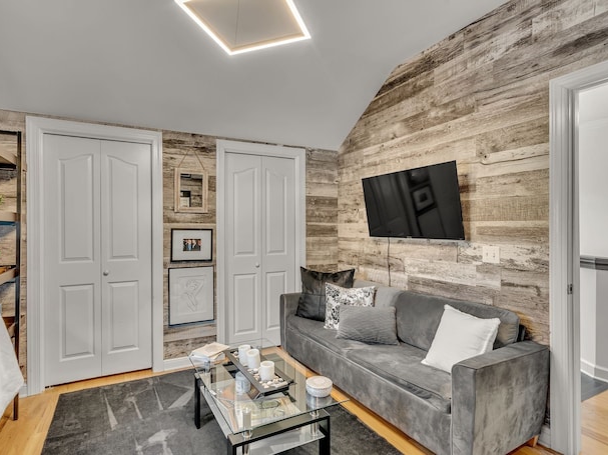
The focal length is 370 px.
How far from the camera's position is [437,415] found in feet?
6.49

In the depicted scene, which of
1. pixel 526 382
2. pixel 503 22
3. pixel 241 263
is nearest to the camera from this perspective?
pixel 526 382

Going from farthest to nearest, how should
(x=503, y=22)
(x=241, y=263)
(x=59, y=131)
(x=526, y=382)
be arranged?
(x=241, y=263) → (x=59, y=131) → (x=503, y=22) → (x=526, y=382)

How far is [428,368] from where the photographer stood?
230 centimetres

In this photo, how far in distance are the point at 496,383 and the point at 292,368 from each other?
1180 millimetres

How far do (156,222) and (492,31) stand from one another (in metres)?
3.06

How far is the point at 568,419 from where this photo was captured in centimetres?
212

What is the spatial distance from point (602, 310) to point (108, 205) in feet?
14.3

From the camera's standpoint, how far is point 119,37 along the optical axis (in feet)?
8.08

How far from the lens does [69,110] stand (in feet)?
9.76

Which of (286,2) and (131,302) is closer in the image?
(286,2)

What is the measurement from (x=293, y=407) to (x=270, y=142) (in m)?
2.73

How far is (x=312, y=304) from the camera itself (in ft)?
11.4

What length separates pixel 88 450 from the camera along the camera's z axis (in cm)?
217

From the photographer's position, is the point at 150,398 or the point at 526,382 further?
the point at 150,398

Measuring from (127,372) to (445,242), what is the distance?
2993 millimetres

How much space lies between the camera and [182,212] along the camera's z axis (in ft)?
11.4

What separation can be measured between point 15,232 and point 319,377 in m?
2.57

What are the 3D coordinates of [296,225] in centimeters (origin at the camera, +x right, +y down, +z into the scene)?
(-8, -2, 410)

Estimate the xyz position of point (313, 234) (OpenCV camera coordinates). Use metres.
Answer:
(0.10, 0.08, 4.18)

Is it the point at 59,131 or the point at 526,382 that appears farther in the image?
the point at 59,131

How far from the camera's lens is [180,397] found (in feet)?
9.32

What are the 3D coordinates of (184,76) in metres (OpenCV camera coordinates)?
(-0.94, -1.20, 2.90)
